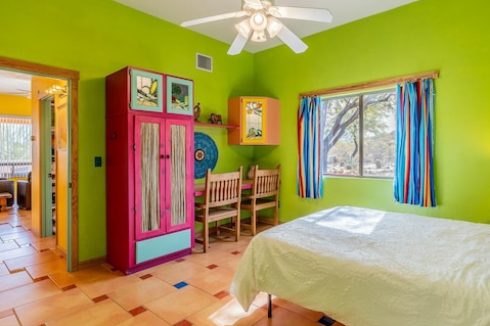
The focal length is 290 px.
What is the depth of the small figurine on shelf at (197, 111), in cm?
400.4
